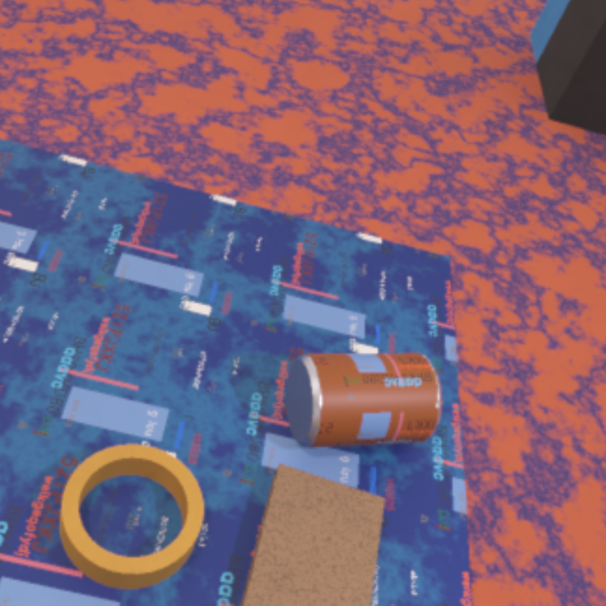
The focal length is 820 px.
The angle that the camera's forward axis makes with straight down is 45°.
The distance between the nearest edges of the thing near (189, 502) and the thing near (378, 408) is 93 millimeters.
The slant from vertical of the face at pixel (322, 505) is 90°.
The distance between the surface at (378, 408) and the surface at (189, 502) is 161 millimeters.
